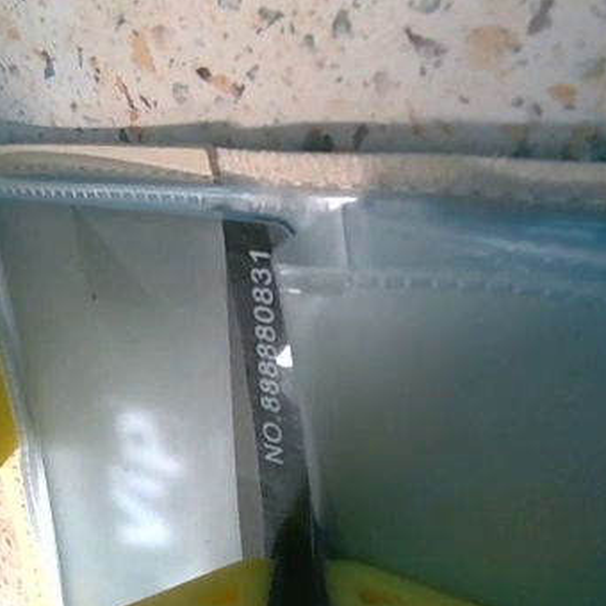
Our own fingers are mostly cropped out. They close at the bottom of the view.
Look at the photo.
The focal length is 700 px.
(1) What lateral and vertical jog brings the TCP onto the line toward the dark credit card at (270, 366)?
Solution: Needs 0.3 cm to the left and 3.3 cm up to point at the dark credit card at (270, 366).
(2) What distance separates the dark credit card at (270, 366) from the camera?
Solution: The camera is 8.2 cm from the dark credit card at (270, 366).
